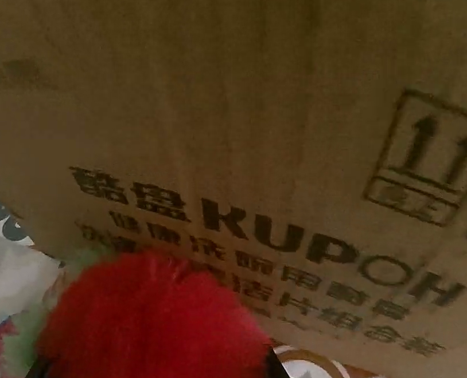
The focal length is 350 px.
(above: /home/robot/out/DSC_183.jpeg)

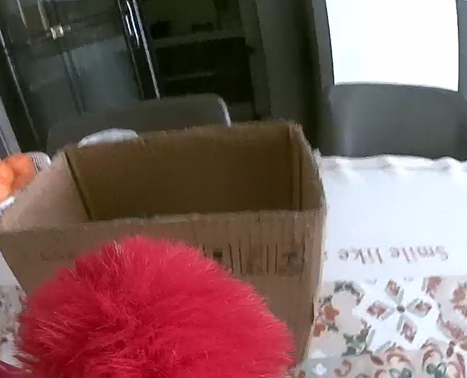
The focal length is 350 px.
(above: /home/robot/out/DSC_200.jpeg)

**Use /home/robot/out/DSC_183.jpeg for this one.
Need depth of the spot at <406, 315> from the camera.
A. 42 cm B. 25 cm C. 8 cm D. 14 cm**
C

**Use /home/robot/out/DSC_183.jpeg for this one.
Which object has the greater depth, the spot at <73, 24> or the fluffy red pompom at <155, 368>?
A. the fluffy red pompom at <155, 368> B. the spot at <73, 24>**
A

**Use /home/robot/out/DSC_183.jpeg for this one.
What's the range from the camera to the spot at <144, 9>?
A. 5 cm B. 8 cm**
A

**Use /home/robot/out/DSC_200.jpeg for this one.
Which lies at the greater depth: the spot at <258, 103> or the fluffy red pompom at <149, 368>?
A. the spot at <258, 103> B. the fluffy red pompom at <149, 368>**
A

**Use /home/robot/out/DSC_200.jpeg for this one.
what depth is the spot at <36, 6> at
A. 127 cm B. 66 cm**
A

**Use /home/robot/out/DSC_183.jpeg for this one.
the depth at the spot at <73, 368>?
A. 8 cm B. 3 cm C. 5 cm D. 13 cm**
A

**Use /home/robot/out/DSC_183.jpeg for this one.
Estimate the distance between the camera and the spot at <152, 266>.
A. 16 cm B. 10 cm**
B

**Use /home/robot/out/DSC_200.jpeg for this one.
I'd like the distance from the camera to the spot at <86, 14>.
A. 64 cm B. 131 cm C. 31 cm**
B

